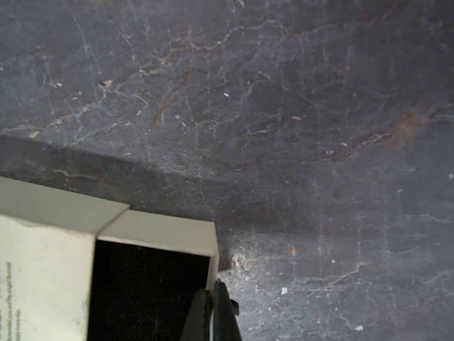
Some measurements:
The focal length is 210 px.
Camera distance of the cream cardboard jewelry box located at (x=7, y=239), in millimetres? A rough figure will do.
87
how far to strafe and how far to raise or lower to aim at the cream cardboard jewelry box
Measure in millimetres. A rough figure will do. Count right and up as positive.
-83, +30
